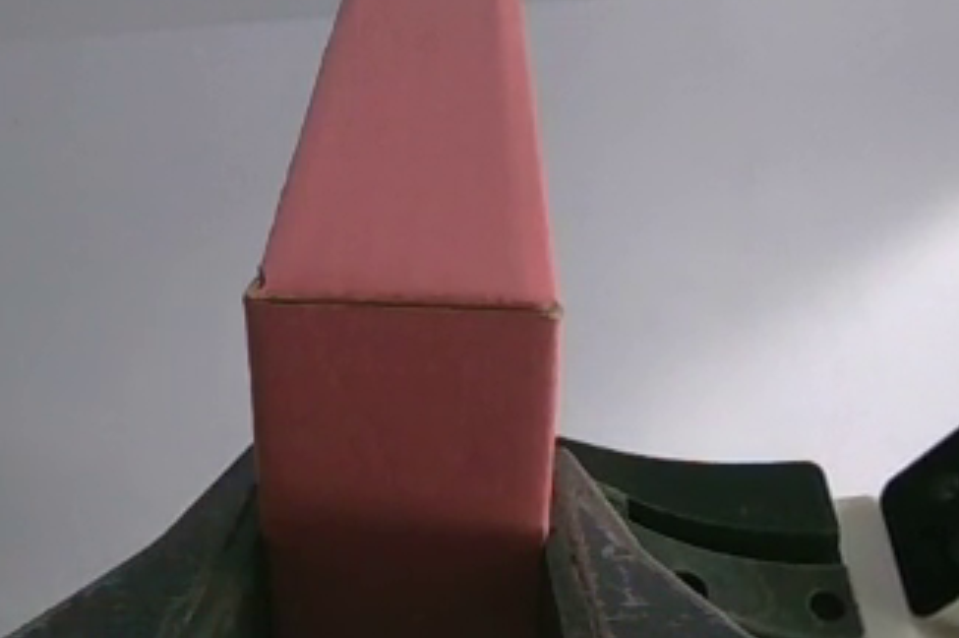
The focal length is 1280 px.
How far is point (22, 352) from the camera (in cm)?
83.0
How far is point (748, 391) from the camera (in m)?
0.907
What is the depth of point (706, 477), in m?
0.296
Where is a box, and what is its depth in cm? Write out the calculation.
Location: (402, 335)
Edge pixels: (258, 463), (553, 463)
Size in the image = 553 - 258 = 295 px
Physical size ≈ 2.5 cm
Distance = focal length · physical size / size in the image = 1280 · 2.5 / 295 = 10.8 cm
